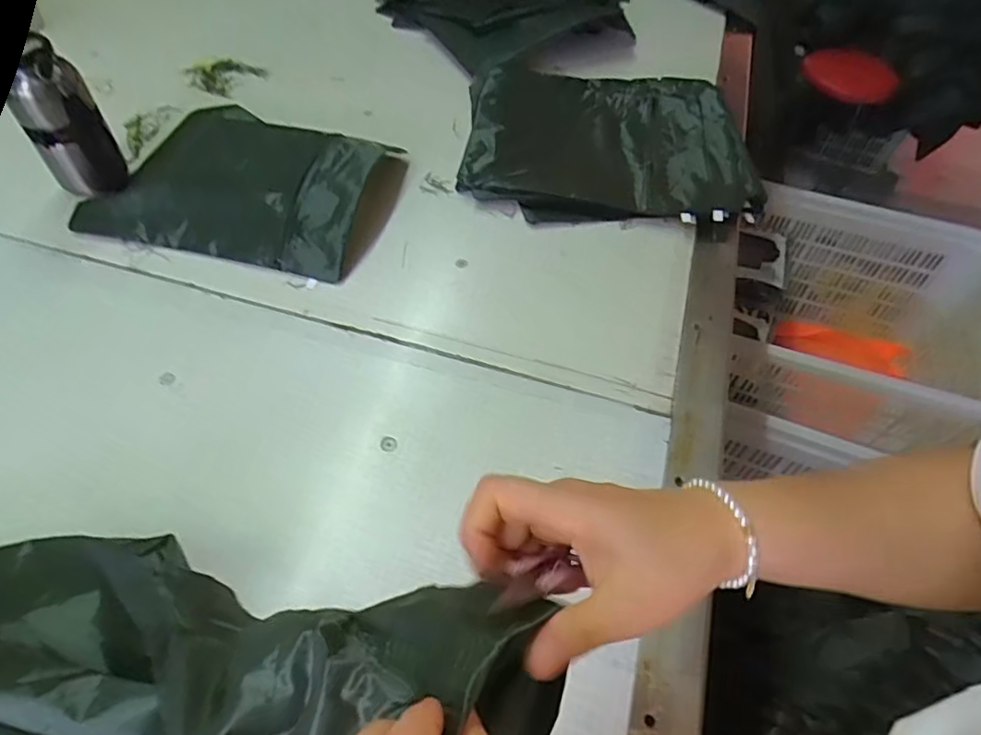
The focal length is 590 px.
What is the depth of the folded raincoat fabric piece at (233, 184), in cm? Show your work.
Opposite edges: (70, 217), (345, 271)
Real size ≈ 32.6 cm
Size in pixels = √((345 − 70)² + (271 − 217)²) = 280 px
Depth = focal length × real size / size in pixels = 590 × 32.6 / 280 = 68.7 cm
